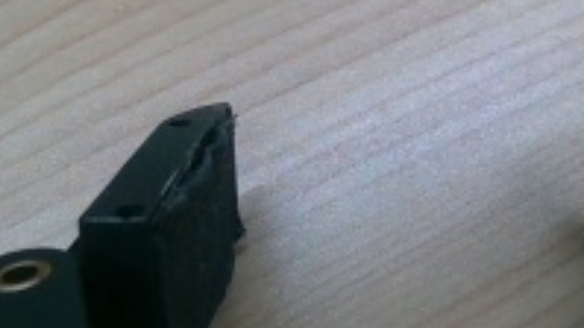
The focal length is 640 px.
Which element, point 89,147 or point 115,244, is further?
point 89,147

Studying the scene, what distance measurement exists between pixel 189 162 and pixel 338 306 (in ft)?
0.125

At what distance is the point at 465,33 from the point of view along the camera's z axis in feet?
0.405

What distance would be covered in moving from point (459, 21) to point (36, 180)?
0.279 ft

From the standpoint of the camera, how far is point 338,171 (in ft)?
0.371

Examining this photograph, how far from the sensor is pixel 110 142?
120mm

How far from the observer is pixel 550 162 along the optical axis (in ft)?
0.361

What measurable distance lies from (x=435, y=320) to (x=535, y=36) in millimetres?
60

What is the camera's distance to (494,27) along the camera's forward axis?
0.124 m

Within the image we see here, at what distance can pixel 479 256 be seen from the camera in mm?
104

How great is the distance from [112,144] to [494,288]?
0.071 m

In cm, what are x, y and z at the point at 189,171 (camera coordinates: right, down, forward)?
(-1.2, 0.1, 7.9)

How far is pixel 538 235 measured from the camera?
0.104 meters

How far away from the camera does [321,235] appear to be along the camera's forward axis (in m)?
0.108

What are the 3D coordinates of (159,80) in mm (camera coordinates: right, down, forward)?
(-25, -16, 125)

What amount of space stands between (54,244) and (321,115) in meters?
0.051

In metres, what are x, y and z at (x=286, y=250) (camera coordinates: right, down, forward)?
(-0.001, 0.014, 0.108)

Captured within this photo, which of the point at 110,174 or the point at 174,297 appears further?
the point at 110,174

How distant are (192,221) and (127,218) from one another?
1.1 centimetres

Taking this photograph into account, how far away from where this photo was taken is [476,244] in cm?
10.5

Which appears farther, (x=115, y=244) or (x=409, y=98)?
(x=409, y=98)
